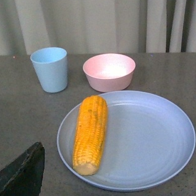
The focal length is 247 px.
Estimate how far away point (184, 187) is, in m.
0.35
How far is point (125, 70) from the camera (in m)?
0.59
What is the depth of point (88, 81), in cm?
55.8
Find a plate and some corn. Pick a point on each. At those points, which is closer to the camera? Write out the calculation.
Plate: pixel (156, 139), depth ≈ 42.0 cm
Corn: pixel (91, 133), depth ≈ 37.2 cm
Compare the depths: 37.2 < 42.0
Closer to the camera: corn
